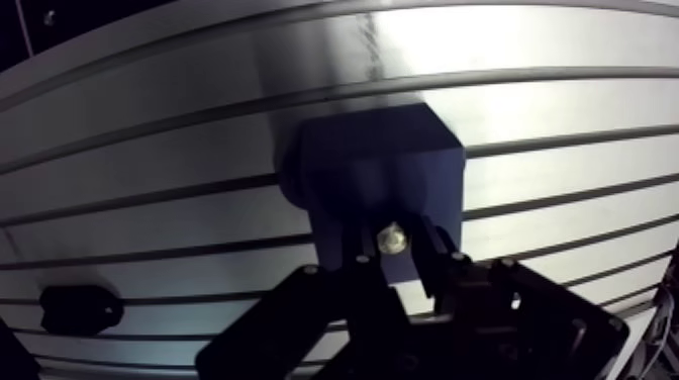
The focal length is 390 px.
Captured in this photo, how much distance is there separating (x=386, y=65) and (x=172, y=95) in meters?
0.130

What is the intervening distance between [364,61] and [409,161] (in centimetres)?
7.7

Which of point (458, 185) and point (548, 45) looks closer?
point (458, 185)

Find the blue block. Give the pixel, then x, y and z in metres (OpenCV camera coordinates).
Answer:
[374, 167], at (0.022, -0.012, 0.171)

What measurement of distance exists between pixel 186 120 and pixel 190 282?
0.442 ft

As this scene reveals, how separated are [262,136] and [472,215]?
0.520 feet

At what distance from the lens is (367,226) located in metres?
0.164

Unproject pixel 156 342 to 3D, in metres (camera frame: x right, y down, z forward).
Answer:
(-0.167, 0.147, 0.338)

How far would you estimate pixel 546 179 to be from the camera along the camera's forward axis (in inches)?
9.91

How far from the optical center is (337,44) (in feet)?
0.682

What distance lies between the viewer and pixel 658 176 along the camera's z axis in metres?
0.251

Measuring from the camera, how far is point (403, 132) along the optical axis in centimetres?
19.0

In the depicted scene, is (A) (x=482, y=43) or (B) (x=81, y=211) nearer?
(A) (x=482, y=43)

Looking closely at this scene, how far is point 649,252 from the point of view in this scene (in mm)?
294

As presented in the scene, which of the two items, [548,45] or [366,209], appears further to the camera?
[548,45]

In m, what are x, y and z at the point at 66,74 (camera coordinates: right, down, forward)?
(-0.177, -0.082, 0.213)

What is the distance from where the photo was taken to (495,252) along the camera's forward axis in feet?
0.931

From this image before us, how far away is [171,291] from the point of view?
0.302 m
